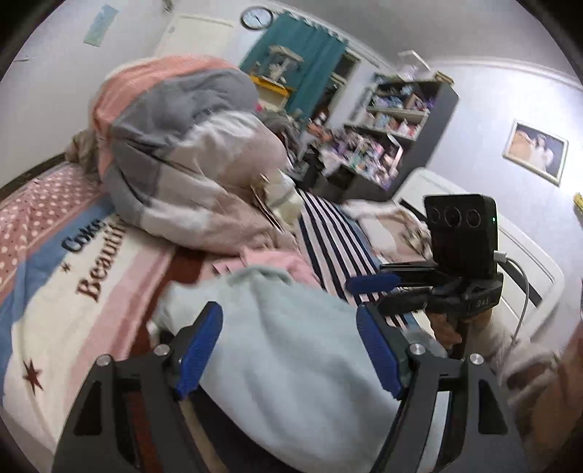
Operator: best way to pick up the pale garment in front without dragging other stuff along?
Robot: Pinch one fold, lift slowly
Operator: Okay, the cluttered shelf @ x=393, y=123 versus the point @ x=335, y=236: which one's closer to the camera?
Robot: point @ x=335, y=236
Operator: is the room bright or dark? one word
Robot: Bright
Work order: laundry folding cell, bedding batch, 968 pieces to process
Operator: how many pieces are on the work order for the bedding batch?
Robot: The work order lists 968 pieces.
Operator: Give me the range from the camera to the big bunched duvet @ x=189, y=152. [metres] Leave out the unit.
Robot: 0.39
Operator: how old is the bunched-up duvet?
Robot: Can't tell from a photo
